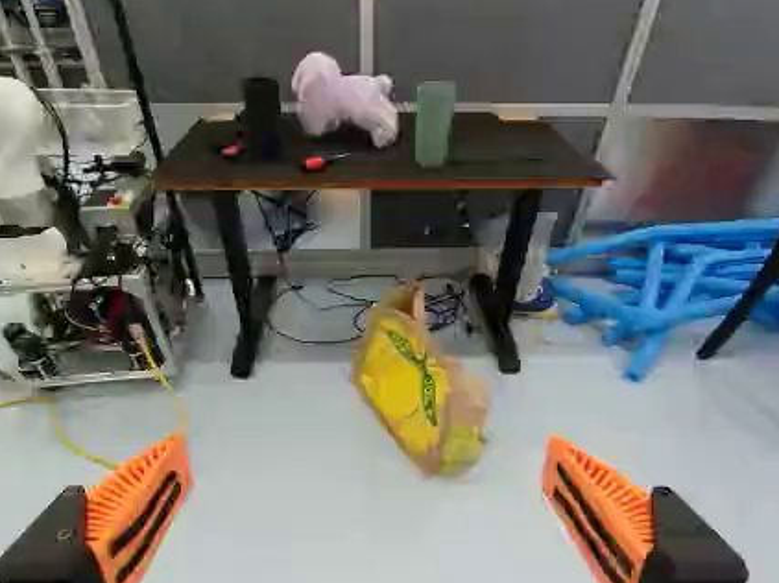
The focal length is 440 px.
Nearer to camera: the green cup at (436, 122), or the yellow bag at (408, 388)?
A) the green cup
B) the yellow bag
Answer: A) the green cup
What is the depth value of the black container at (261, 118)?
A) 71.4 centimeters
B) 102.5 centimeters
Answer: B) 102.5 centimeters
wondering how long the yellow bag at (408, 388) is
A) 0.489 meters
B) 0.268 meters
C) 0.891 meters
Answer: A) 0.489 meters
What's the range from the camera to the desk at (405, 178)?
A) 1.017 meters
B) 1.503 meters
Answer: A) 1.017 meters
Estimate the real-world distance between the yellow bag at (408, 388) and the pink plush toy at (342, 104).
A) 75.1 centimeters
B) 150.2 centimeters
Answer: A) 75.1 centimeters
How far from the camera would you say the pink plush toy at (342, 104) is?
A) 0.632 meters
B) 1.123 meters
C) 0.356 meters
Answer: B) 1.123 meters
